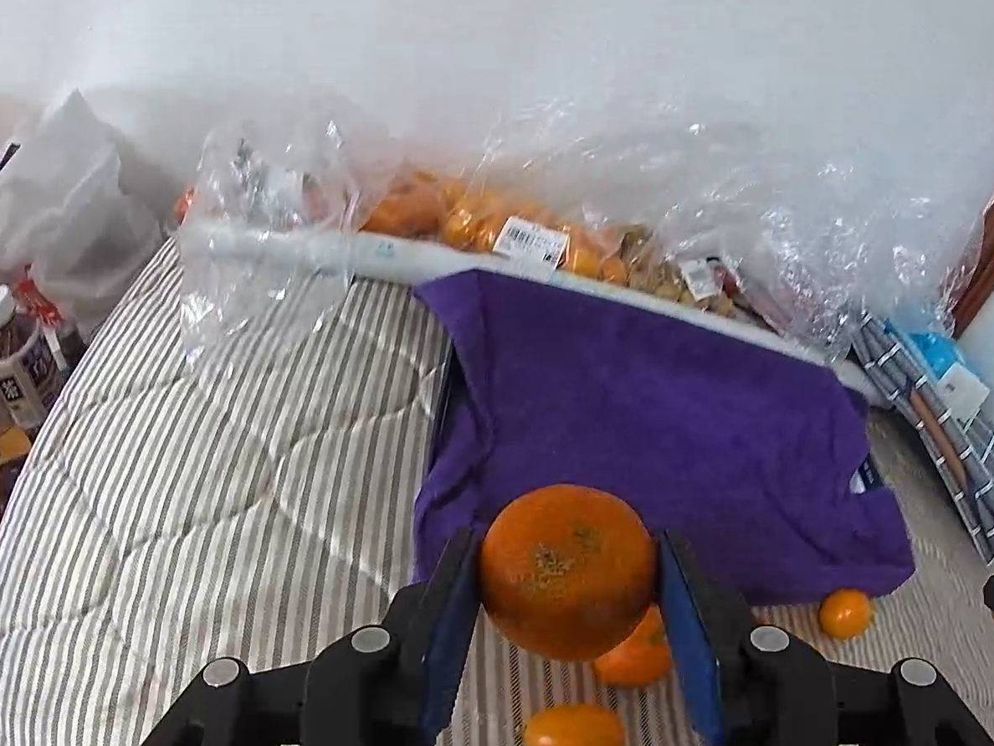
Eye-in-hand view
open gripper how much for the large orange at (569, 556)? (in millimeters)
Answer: 39 millimeters
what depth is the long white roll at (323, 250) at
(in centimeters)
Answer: 31.9 centimeters
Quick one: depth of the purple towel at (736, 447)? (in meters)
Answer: 0.351 meters
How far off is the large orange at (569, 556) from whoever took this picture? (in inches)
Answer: 4.2 inches
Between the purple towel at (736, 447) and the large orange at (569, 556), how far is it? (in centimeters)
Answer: 27.2 centimeters
